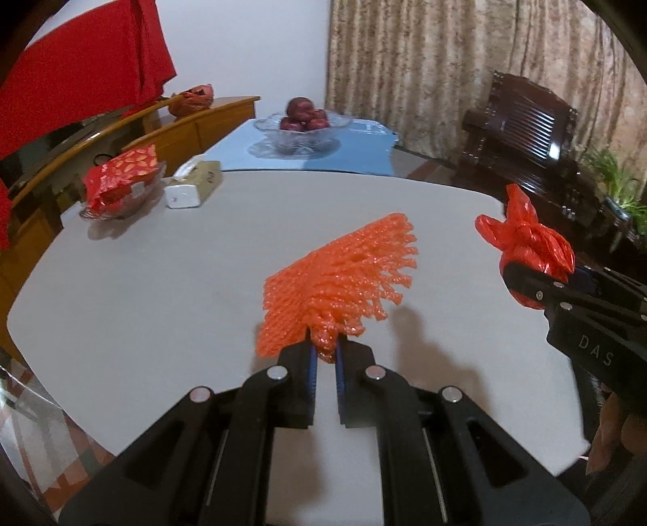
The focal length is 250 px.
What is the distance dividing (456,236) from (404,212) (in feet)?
0.341

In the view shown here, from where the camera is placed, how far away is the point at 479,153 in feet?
3.505

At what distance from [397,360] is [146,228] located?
510 mm

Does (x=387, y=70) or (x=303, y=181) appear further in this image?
(x=387, y=70)

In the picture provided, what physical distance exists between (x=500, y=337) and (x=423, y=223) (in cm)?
23.5

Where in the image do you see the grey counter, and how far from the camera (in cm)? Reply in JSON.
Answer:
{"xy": [142, 283], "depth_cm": 31.2}

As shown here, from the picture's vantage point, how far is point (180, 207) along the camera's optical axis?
1.473 feet

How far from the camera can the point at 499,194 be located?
3.490 ft

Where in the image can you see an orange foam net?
(340, 279)

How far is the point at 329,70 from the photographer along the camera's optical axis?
1.923 metres

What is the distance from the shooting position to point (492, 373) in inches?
8.68

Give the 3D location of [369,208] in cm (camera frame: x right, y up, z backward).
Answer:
(8.0, 10.3, -43.7)

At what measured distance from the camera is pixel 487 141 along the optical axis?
1078 mm

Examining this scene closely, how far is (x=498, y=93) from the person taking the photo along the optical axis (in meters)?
1.091

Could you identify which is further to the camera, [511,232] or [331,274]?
[511,232]

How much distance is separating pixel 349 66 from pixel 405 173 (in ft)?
4.158

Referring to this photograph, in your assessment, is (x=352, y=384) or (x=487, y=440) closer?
(x=487, y=440)

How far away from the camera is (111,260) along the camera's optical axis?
349mm

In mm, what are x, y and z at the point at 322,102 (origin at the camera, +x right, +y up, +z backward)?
(-29, 1680, -2161)
